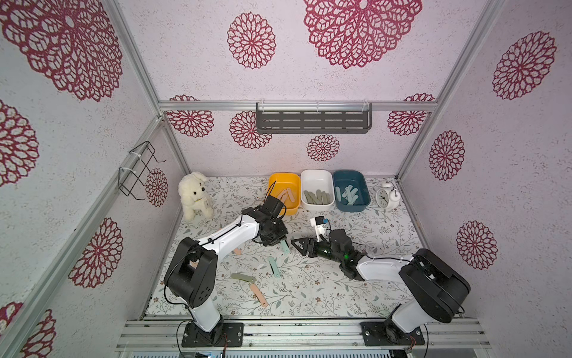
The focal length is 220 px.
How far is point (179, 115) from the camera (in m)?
0.995
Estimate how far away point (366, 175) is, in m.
1.273
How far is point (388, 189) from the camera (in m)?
1.032
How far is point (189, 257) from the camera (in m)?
0.515
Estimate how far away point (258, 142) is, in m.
1.109
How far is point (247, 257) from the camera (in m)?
0.943
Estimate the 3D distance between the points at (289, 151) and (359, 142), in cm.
35.7
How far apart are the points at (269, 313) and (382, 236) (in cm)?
58.8
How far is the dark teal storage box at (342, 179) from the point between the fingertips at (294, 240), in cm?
50.6
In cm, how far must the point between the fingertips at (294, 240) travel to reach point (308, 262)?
14.2
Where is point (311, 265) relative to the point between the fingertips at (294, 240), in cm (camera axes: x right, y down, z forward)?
7.3, 11.6, 6.2
